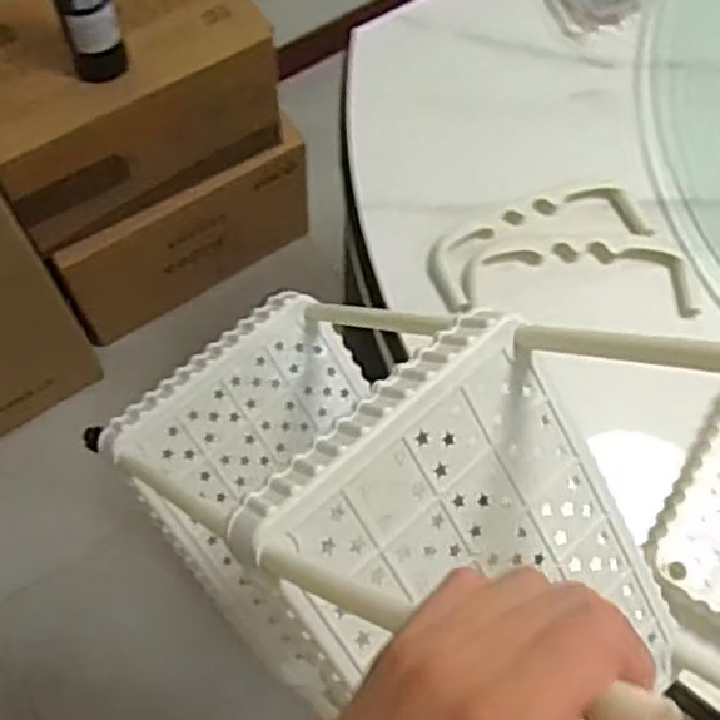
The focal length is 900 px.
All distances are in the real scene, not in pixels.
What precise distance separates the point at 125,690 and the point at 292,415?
2.763ft

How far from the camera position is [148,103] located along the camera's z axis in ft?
4.123

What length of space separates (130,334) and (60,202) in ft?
1.102

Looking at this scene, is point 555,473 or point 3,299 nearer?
point 555,473

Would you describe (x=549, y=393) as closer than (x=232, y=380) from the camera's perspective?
Yes

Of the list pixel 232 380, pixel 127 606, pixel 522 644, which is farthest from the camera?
pixel 127 606

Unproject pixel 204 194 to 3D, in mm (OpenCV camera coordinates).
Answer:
(-252, -267, 1455)

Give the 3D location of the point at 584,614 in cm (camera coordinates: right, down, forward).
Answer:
(6.3, 7.1, 25.2)

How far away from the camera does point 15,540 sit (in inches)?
60.39

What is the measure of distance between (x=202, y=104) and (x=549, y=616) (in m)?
1.179

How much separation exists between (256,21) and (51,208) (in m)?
0.388

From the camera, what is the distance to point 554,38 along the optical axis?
89.0 centimetres

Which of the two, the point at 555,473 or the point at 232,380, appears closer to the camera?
the point at 555,473

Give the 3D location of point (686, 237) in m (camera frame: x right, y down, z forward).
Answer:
(0.279, -0.104, 0.786)

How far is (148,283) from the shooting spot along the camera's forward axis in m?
1.505

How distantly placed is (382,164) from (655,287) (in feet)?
0.865

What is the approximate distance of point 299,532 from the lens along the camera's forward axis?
1.379 ft

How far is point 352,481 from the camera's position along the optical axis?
1.413ft

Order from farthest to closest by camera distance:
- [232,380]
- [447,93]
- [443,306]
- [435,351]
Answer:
[447,93]
[443,306]
[232,380]
[435,351]

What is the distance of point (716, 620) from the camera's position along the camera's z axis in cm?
63.5

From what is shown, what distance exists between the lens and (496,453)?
1.564 ft

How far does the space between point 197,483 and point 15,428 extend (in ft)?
3.155

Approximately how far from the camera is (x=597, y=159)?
846 mm
